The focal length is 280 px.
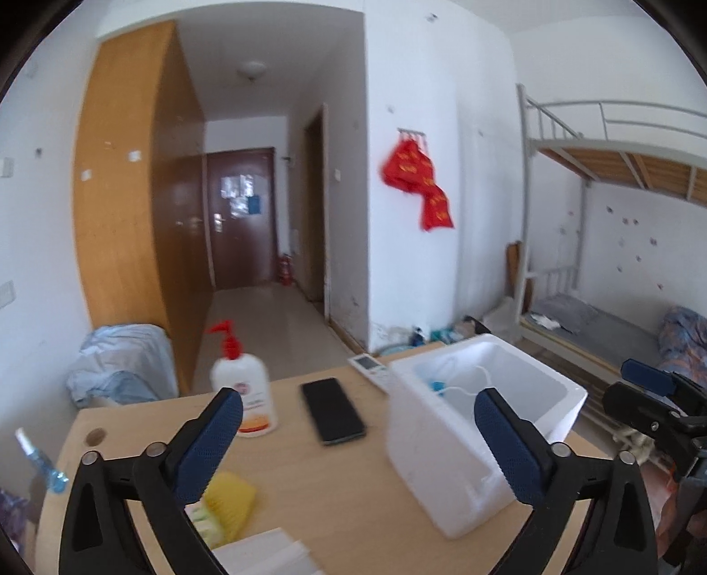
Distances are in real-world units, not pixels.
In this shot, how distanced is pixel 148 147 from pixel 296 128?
2265 mm

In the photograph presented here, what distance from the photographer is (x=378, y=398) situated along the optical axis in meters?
0.481

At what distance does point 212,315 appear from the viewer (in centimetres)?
289.5

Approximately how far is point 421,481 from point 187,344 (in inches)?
78.79

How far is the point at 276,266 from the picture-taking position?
13.310 ft

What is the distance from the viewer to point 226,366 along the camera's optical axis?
1.122ft

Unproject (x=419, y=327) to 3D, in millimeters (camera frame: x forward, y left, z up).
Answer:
(1979, -484, -292)

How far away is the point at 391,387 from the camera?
30.3 cm

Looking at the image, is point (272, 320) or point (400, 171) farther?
point (272, 320)

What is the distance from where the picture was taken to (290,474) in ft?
1.031

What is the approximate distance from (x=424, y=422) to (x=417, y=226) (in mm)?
1639

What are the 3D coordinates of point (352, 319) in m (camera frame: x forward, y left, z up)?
(2.074, 0.005, -0.242)

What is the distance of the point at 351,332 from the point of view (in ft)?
6.919

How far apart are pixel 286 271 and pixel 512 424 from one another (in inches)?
157.71

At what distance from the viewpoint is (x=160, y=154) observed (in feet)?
4.208

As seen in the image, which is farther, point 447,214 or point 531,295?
point 531,295

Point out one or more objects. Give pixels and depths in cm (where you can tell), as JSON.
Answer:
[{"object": "bunk bed", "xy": [622, 335]}, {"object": "white remote", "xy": [372, 367], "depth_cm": 55.2}, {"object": "white foam box", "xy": [469, 437], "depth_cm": 18.8}, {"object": "black phone", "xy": [333, 410], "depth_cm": 43.5}, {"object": "yellow sponge", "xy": [228, 500], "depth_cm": 23.6}, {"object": "blue spray bottle", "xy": [41, 460]}]

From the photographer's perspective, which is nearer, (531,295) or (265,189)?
(531,295)
